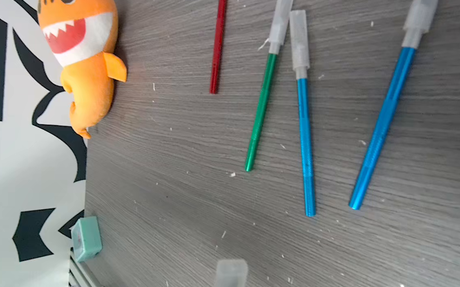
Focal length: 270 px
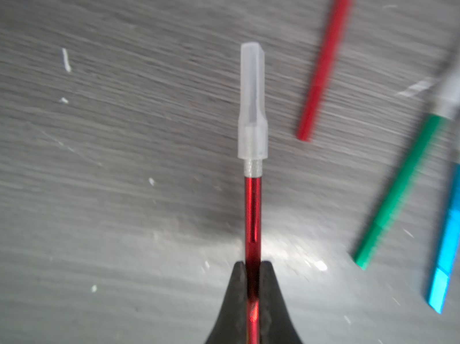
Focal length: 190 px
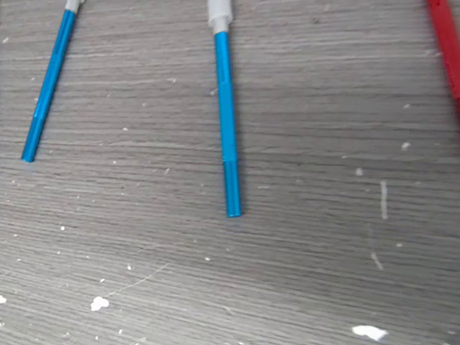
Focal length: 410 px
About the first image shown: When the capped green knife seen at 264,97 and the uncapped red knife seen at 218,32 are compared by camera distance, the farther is the uncapped red knife.
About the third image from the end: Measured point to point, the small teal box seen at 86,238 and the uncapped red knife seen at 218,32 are 0.431 m apart.
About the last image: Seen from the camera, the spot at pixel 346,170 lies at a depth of 0.220 m.
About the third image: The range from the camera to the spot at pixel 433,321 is 0.201 m.
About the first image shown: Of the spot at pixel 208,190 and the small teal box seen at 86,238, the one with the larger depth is the small teal box seen at 86,238.
